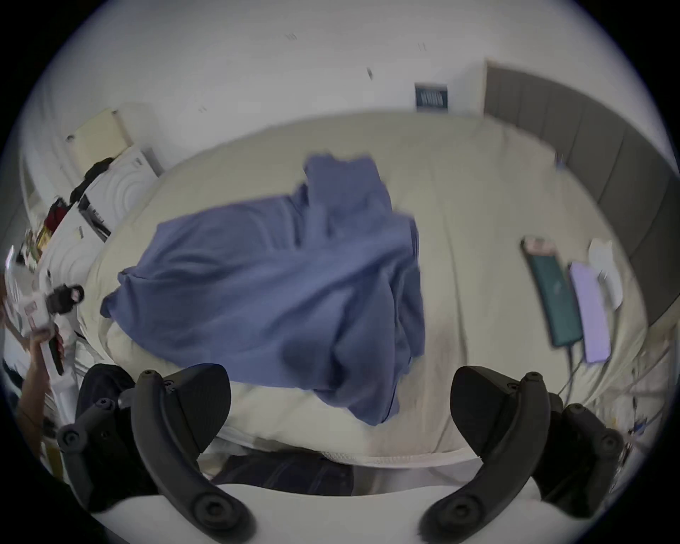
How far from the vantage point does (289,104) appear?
0.80 m

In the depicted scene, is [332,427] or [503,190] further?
[503,190]

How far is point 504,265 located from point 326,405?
292 mm

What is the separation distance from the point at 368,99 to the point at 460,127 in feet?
1.62

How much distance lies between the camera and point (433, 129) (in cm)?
55.5

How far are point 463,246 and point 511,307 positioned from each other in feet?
0.36

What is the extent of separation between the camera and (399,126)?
0.59 metres

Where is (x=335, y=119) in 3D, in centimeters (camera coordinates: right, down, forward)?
(-2.2, -69.0, 74.0)

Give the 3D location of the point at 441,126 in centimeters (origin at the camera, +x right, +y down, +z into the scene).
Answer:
(39.1, -56.6, 58.0)

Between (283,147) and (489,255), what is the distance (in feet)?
2.26

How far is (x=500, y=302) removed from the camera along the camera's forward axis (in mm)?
198

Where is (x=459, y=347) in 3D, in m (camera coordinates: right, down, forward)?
(0.128, 0.080, 0.182)

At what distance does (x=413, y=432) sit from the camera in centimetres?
14.3

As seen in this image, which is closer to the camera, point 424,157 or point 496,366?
point 496,366

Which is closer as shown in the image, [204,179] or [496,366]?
[496,366]

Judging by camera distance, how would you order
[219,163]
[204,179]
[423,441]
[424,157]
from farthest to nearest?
[219,163] → [204,179] → [424,157] → [423,441]

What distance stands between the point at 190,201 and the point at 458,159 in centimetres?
76.9

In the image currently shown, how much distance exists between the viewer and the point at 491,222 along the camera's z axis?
0.889ft

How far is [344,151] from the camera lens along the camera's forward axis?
487mm

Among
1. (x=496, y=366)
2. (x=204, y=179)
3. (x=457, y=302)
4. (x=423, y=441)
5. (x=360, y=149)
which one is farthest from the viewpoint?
(x=204, y=179)

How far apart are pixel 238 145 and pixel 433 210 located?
97.2 cm

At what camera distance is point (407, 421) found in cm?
15.1

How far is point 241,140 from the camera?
2.714 feet
